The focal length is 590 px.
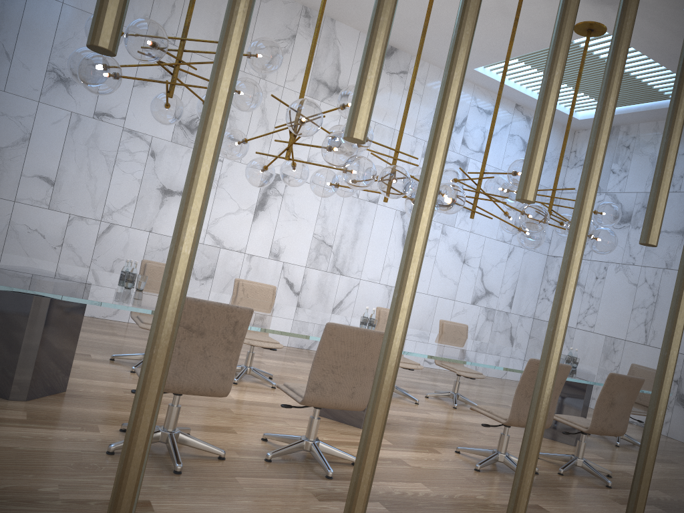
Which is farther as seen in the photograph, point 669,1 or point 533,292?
point 533,292

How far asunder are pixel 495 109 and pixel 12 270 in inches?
182

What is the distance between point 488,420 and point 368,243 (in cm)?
363

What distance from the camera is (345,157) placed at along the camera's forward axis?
4484mm

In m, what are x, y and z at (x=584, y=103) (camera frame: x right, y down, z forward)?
(4.22, -2.66, 10.29)

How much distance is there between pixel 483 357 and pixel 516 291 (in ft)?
19.6

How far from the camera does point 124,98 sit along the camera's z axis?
25.2 feet

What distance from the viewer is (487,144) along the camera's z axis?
19.9ft

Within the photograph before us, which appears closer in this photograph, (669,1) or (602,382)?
(602,382)

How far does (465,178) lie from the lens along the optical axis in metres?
10.4

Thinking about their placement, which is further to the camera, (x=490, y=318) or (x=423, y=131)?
(x=490, y=318)

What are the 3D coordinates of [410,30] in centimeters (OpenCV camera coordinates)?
(101, -333, 873)

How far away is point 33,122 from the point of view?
7229mm

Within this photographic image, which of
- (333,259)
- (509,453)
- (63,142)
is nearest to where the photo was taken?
(509,453)

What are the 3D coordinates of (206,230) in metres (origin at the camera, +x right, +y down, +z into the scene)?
(-1.90, -0.36, 8.34)

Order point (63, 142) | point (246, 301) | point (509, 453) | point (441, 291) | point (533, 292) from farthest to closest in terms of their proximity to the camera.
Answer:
1. point (533, 292)
2. point (441, 291)
3. point (63, 142)
4. point (246, 301)
5. point (509, 453)

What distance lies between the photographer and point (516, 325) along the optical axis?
1129cm

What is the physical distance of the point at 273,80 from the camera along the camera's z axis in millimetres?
8590

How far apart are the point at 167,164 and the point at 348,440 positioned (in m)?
4.84

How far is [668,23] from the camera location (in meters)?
6.93

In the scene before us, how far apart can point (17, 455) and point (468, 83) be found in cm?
907

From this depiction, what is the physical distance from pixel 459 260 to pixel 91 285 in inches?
292

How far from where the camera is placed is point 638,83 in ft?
29.5
